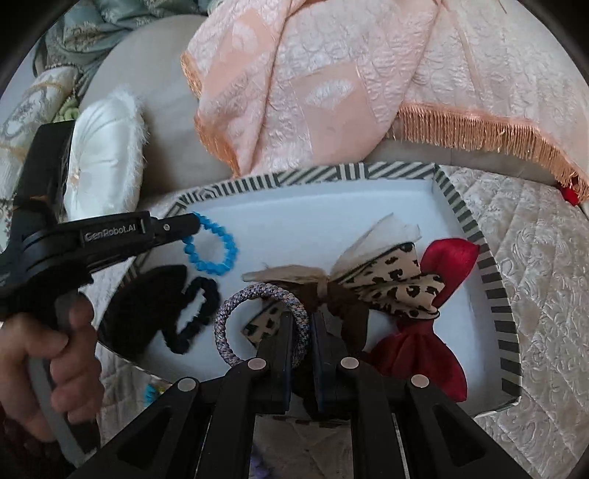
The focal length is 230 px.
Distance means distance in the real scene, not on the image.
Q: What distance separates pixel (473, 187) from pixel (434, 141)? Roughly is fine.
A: 0.08 metres.
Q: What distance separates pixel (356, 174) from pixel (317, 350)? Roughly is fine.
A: 0.20 metres.
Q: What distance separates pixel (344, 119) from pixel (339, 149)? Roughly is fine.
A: 0.04 metres.
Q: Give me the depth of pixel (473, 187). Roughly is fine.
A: 0.21 metres.
